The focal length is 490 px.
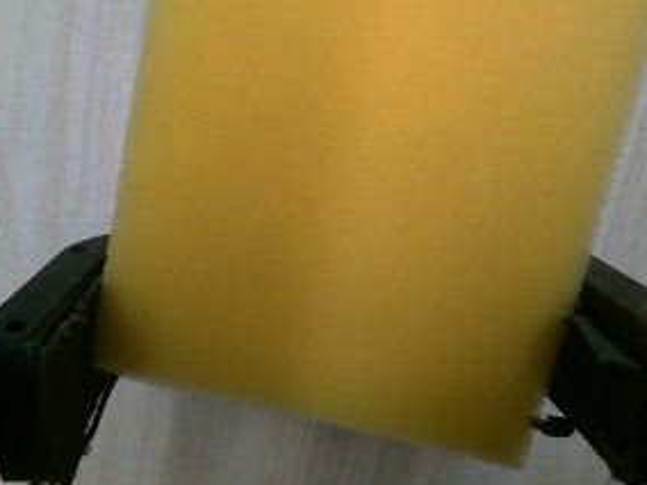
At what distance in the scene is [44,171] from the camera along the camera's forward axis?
0.103 meters

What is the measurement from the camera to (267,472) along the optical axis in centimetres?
11.3

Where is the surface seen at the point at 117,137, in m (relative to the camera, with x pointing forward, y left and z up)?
(0.102, 0.045, 0.023)

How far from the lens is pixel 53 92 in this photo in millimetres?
101

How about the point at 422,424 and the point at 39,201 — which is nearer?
the point at 422,424

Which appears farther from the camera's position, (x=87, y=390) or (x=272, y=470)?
(x=272, y=470)

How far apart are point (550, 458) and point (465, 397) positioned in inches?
2.28

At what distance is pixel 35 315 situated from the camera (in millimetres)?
65

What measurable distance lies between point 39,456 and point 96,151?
0.209 ft

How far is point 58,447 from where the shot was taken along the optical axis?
6.5 centimetres

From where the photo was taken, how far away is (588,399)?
76 mm

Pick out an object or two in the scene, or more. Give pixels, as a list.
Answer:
- sponge (361, 192)

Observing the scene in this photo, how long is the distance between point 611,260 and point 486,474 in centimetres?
5.4

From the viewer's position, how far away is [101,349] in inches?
2.95

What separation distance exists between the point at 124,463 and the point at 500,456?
8.4 cm

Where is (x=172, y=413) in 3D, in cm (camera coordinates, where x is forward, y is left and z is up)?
(11.1, 3.5, -3.9)

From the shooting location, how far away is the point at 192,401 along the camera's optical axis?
0.111 m
